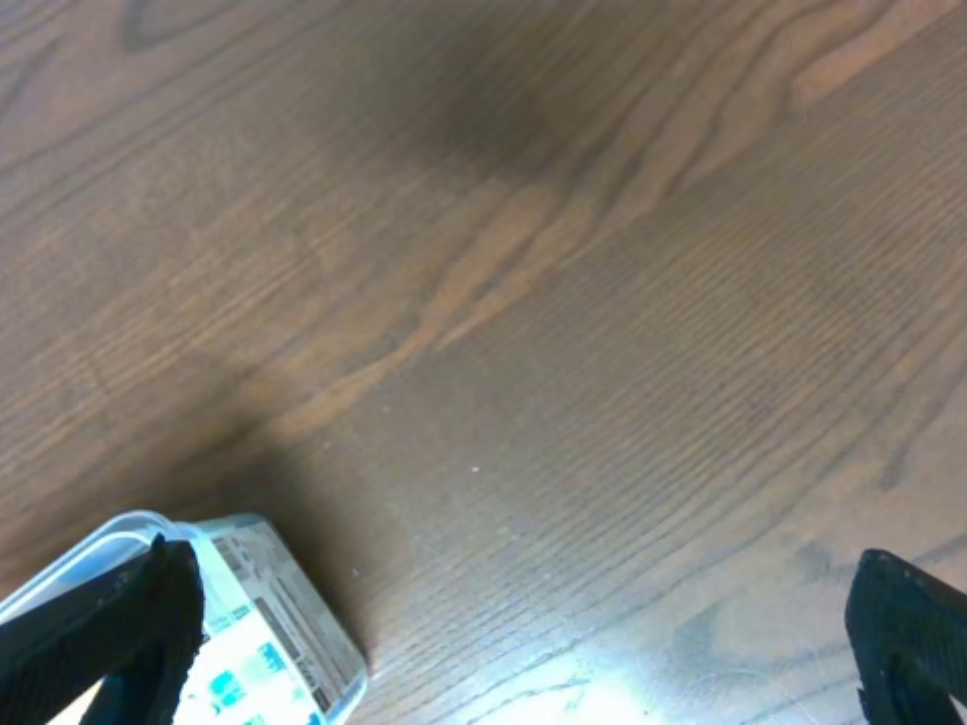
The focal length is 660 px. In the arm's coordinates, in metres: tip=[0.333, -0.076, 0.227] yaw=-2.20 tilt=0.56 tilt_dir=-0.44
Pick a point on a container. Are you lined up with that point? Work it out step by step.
Container: at (277, 673)
Spot straight below the gripper: (578, 485)
Error right in the image: about -0.125 m
Error up in the image: about -0.077 m
Image right, in the arm's axes = (cos(yaw), sin(yaw)) = (cos(-2.20), sin(-2.20)) = (-0.589, -0.808)
Image up, in the arm's axes = (-sin(yaw), cos(yaw)) = (0.808, -0.589)
Move = error right * image right + error up * image up = -0.125 * (-0.589, -0.808) + (-0.077) * (0.808, -0.589) = (0.011, 0.146) m
Target = tip + move = (0.333, -0.076) + (0.011, 0.146) = (0.344, 0.070) m
Length of the move = sqrt(0.011^2 + 0.146^2) = 0.146 m
Lined up (within 0.02 m)? 0.146 >= 0.02, so no
